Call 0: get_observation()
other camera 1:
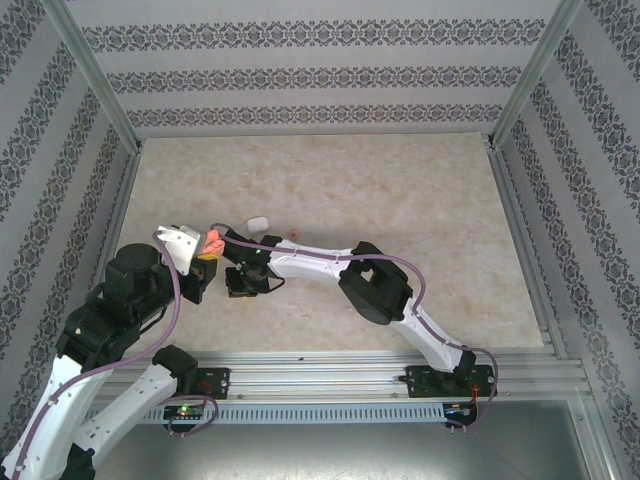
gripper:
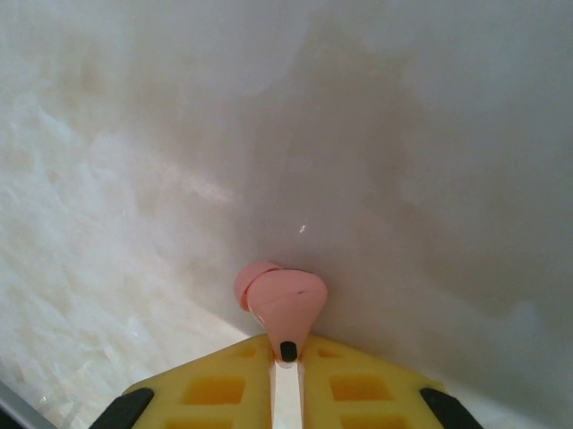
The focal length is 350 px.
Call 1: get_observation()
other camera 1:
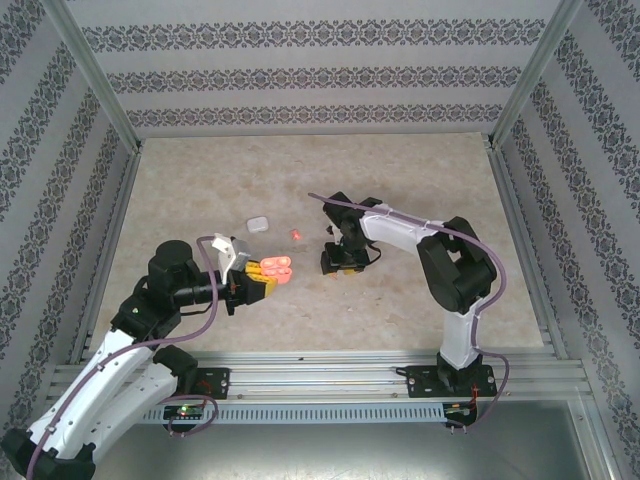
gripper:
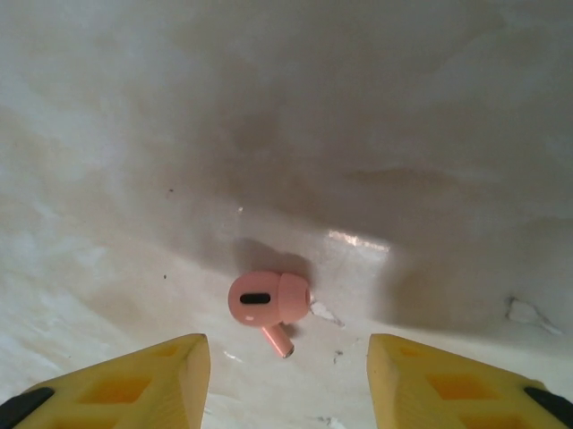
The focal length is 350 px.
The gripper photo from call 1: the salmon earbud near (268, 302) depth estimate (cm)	9
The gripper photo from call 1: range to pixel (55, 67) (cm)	9
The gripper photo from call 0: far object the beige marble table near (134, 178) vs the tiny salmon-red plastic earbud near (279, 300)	beige marble table
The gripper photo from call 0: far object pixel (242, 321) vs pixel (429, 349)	pixel (242, 321)
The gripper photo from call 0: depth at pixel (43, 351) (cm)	17
